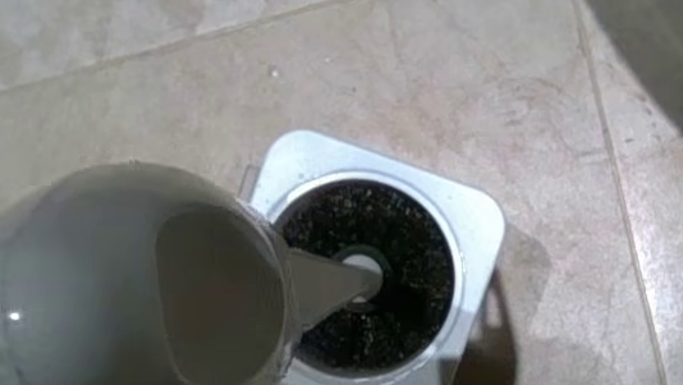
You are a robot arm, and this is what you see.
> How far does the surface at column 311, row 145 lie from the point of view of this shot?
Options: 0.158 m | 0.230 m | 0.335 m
0.335 m
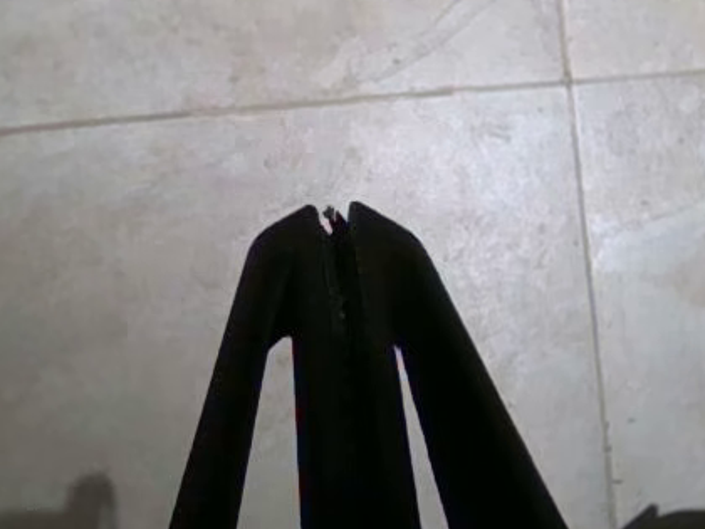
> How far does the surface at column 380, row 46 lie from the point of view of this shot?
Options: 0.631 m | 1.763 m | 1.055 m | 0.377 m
0.631 m
